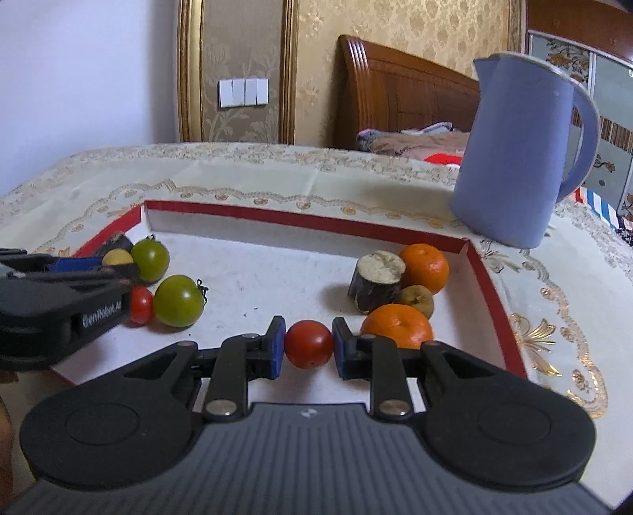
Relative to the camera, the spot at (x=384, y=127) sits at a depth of 1167 millimetres.
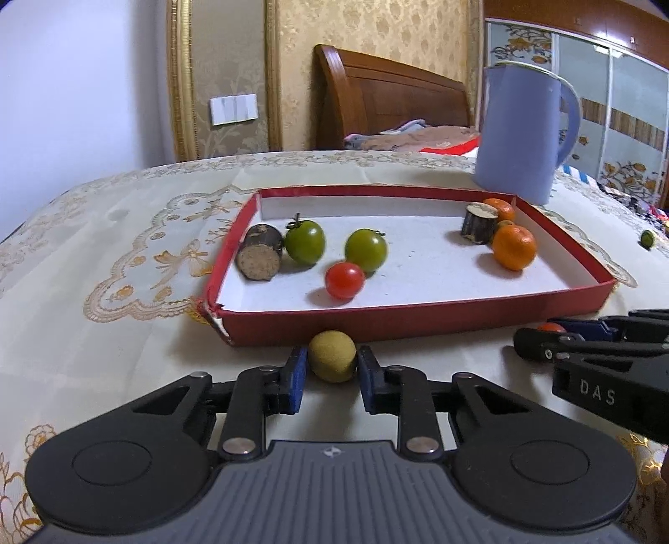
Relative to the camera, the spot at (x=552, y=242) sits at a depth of 279 millimetres.
